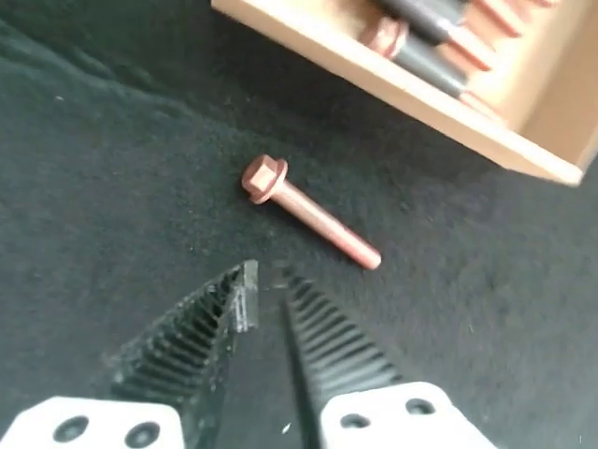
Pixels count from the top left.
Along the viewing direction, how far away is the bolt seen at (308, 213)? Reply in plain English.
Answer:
The bolt seen at (308, 213) sits 0.172 m from the camera.
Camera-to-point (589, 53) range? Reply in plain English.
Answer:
Looking through the camera, point (589, 53) is about 0.182 m away.
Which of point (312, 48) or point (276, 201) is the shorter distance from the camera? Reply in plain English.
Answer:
Looking at point (312, 48) and point (276, 201), the camera sits closer to point (312, 48).
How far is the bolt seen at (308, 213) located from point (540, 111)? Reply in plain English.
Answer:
The distance from the bolt seen at (308, 213) to point (540, 111) is 0.113 m.
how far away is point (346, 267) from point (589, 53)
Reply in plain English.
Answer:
A string stretched from point (589, 53) to point (346, 267) would measure 0.141 m.
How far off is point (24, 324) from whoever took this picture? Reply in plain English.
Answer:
Seen from the camera, point (24, 324) lies at a depth of 0.173 m.
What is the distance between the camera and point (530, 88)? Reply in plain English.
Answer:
From the lens, point (530, 88) is about 0.186 m away.
